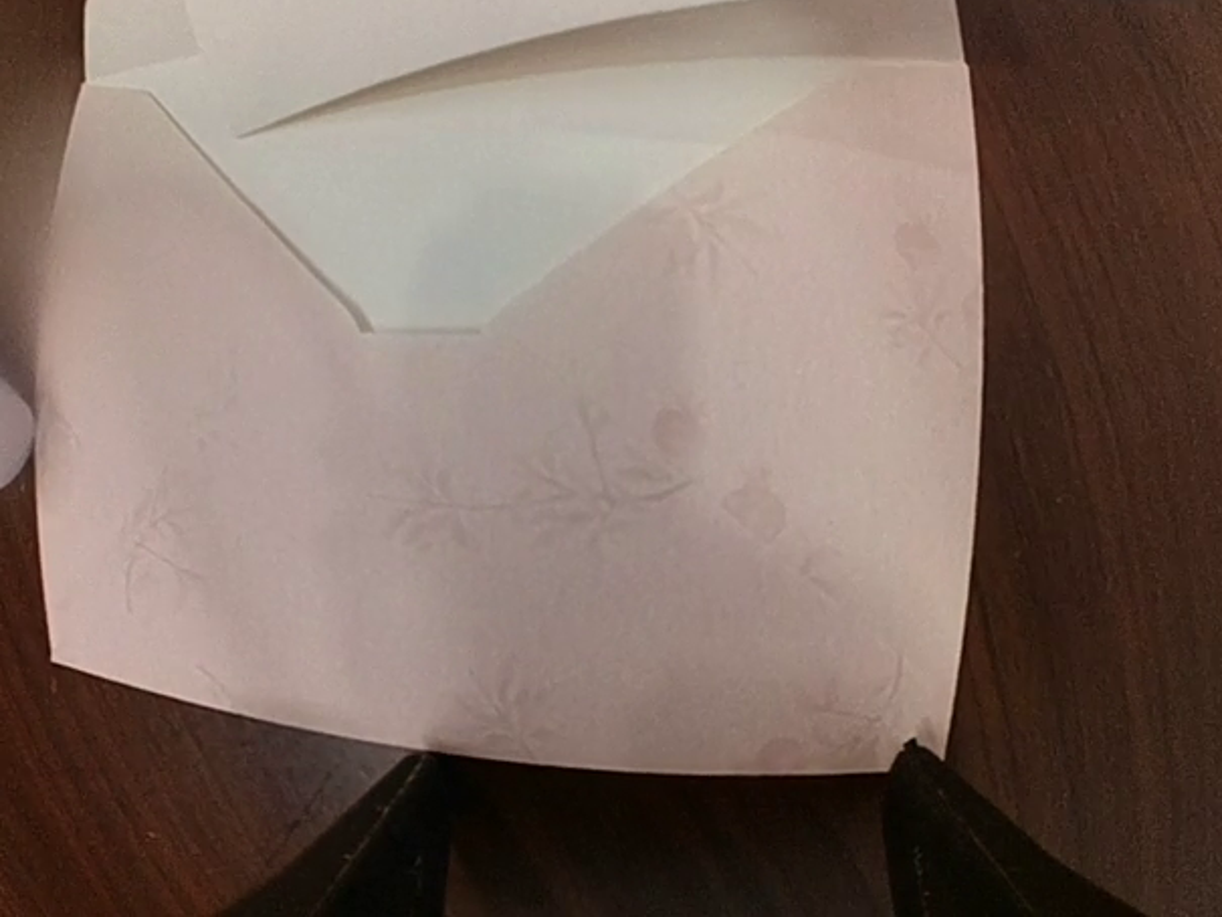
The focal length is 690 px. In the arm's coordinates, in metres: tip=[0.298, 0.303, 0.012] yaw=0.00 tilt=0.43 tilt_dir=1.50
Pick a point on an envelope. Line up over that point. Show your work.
Envelope: pixel (580, 473)
Spot straight below the gripper: (666, 788)
Error right in the picture ≈ -0.011 m
Error up in the picture ≈ 0.048 m
Picture right, in the arm's axes = (cos(yaw), sin(yaw)) = (cos(0.00), sin(0.00)) = (1.000, 0.000)
Picture up, in the arm's axes = (-sin(yaw), cos(yaw)) = (0.000, 1.000)
Move = error right × picture right + error up × picture up = -0.011 × (1.000, 0.000) + 0.048 × (0.000, 1.000) = (-0.011, 0.048) m
New position = tip + move = (0.298, 0.303) + (-0.011, 0.048) = (0.287, 0.351) m
Length of the move = √((-0.011)² + 0.048²) = 0.049 m
Lined up before the move (within 0.02 m)? 0.049 ≥ 0.02, so no
